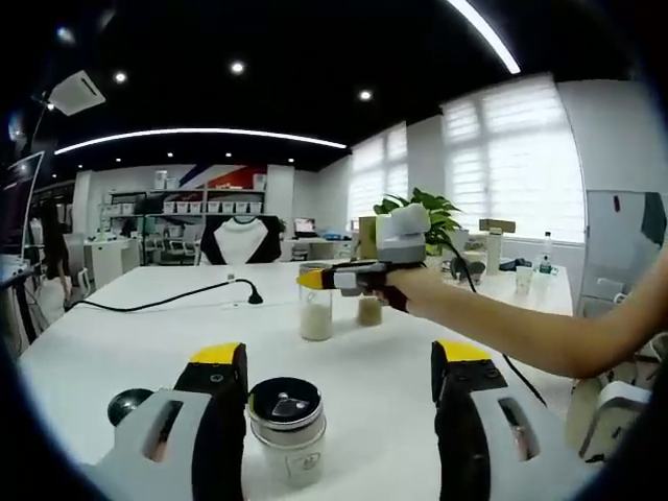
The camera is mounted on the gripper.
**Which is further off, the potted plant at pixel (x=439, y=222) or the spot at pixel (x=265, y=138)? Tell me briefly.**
Probably the spot at pixel (x=265, y=138).

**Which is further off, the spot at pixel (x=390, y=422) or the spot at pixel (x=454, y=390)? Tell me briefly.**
Probably the spot at pixel (x=390, y=422).

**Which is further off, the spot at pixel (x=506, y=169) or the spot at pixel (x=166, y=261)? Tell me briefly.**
Probably the spot at pixel (x=166, y=261).

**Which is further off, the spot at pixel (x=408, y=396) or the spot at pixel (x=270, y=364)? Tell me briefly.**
Probably the spot at pixel (x=270, y=364).

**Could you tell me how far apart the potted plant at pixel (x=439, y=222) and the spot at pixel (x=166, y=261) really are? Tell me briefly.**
Just about 466.8 cm.

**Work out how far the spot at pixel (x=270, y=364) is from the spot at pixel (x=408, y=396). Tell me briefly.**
17.9 cm

